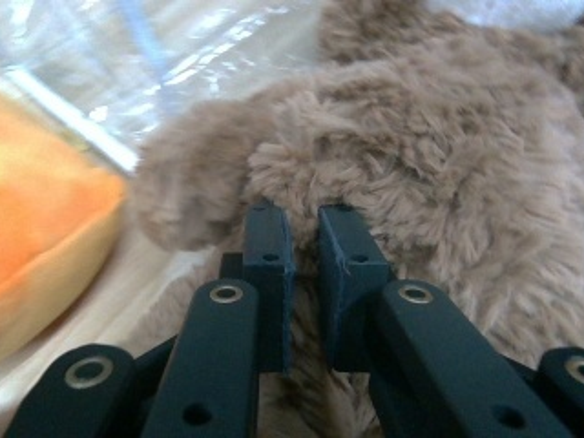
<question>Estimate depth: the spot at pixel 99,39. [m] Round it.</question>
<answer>0.28 m</answer>
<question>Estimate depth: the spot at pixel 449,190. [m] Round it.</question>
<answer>0.13 m</answer>
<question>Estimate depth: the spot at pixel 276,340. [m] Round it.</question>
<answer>0.08 m</answer>
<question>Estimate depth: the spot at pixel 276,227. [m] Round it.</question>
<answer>0.09 m</answer>
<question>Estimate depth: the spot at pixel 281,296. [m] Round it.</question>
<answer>0.08 m</answer>
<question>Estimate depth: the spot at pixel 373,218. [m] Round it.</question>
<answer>0.12 m</answer>
